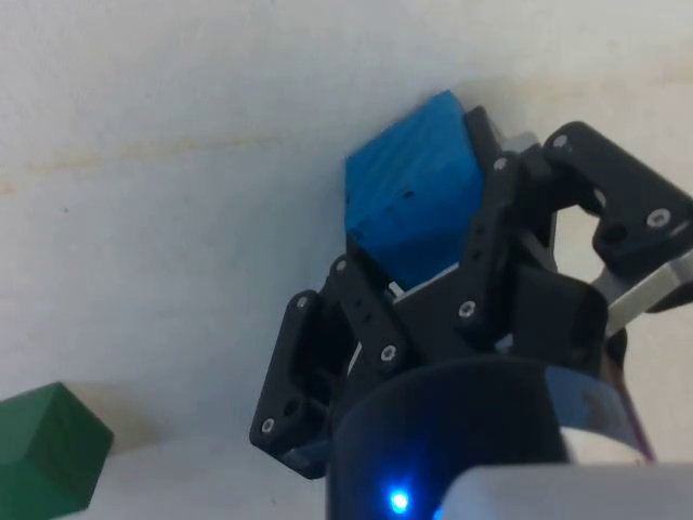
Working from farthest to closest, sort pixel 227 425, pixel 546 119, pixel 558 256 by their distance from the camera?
pixel 227 425 > pixel 558 256 > pixel 546 119

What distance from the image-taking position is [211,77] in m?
0.25

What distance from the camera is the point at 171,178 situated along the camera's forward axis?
0.904 ft

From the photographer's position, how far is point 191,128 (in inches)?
10.31

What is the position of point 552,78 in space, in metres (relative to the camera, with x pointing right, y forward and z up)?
(0.077, 0.249, 0.073)

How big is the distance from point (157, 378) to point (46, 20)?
184mm

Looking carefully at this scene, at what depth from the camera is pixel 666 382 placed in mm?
353

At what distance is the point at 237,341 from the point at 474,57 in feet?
0.58

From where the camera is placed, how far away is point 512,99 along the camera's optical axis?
254mm

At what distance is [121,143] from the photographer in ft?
0.87

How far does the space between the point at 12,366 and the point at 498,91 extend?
0.900 feet

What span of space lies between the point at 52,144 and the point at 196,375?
5.47 inches

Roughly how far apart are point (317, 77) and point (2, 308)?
19.2cm

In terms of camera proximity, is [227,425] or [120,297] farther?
[227,425]

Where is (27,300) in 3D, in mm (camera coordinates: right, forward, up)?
(-153, 316, -14)

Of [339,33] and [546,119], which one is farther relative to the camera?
[546,119]

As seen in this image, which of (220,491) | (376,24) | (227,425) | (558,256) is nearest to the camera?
(376,24)

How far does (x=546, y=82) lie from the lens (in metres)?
0.25

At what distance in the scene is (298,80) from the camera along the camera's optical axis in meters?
0.25

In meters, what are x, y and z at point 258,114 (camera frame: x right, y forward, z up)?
(-0.035, 0.258, 0.062)

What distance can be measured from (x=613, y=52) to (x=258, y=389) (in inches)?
9.16

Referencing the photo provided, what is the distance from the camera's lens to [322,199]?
28.2 cm
